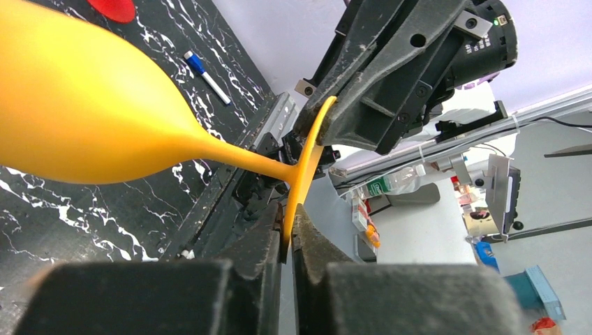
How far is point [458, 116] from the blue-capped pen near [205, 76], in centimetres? 40.8 cm
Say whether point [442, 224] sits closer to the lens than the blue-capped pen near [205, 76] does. No
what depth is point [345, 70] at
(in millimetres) 141 mm
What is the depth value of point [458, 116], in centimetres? 44.1 cm
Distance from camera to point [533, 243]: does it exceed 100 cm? Yes
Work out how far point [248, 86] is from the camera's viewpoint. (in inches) 25.3 in
